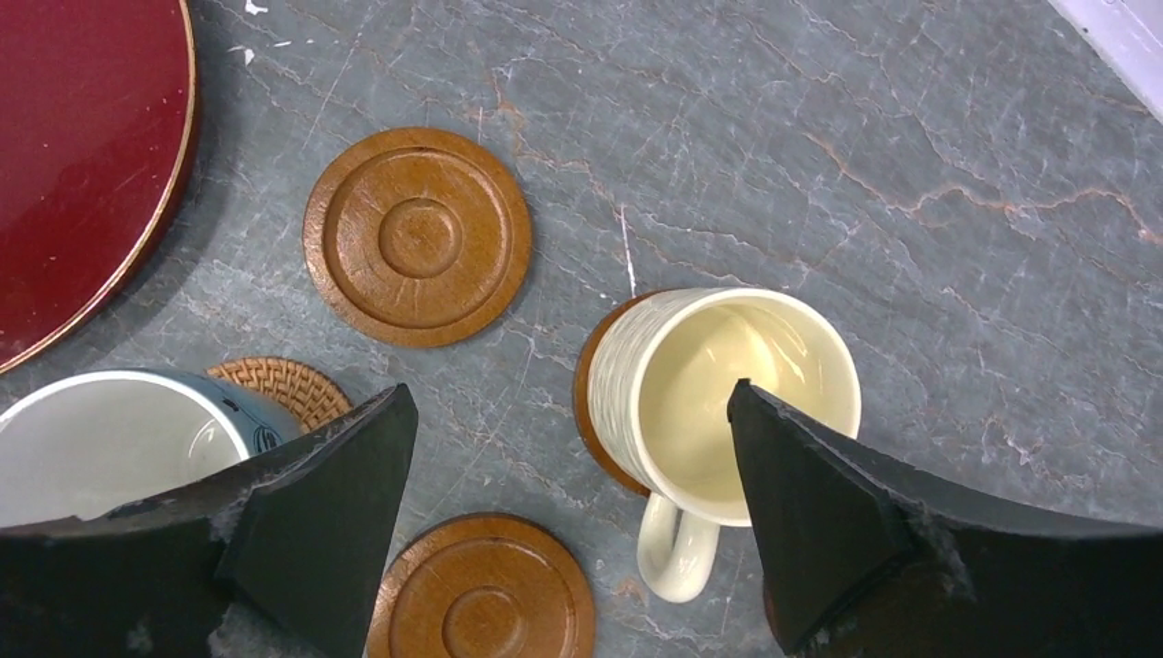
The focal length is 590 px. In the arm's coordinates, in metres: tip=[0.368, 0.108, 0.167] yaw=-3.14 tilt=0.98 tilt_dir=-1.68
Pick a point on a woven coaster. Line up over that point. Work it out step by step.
Woven coaster: at (280, 377)
Where the gripper would land: (523, 389)
Gap right in the picture ≈ -0.117 m
Gap up in the picture ≈ 0.005 m
Picture right, in the arm's axes = (cos(yaw), sin(yaw)) = (cos(-3.14), sin(-3.14)) = (-1.000, -0.002)
Picture up, in the arm's axes = (-sin(yaw), cos(yaw)) = (0.002, -1.000)
Move = gap right × picture right + gap up × picture up = -0.117 × (-1.000, -0.002) + 0.005 × (0.002, -1.000) = (0.117, -0.005) m
Goal = tip + move = (0.368, 0.108) + (0.117, -0.005) = (0.485, 0.103) m
Length of the move = √(0.117² + (-0.005)²) = 0.117 m
Lined up before moving (within 0.02 m)? 0.117 ≥ 0.02, so no
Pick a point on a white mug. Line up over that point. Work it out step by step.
White mug: at (696, 339)
Where the gripper would land: (523, 389)
Gap right in the picture ≈ 0.085 m
Gap up in the picture ≈ 0.025 m
Picture right, in the arm's axes = (cos(yaw), sin(yaw)) = (cos(-3.14), sin(-3.14)) = (-1.000, -0.002)
Picture up, in the arm's axes = (-sin(yaw), cos(yaw)) = (0.002, -1.000)
Move = gap right × picture right + gap up × picture up = 0.085 × (-1.000, -0.002) + 0.025 × (0.002, -1.000) = (-0.085, -0.025) m
Goal = tip + move = (0.368, 0.108) + (-0.085, -0.025) = (0.283, 0.083) m
Length of the move = √((-0.085)² + (-0.025)²) = 0.089 m
Lined up before moving (within 0.02 m)? 0.089 ≥ 0.02, so no
